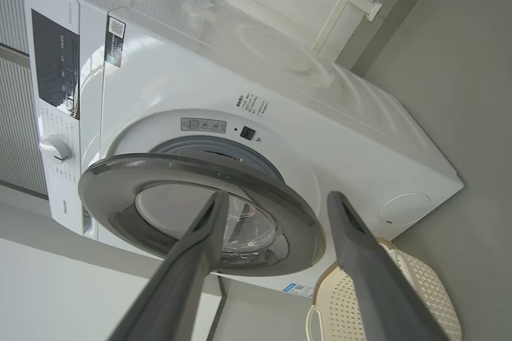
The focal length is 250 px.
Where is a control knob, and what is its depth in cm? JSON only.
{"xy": [54, 147], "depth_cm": 46.1}
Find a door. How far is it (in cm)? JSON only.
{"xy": [301, 213], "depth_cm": 40.6}
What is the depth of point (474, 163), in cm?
53.5
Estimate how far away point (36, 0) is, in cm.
32.4
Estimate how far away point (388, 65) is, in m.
0.998
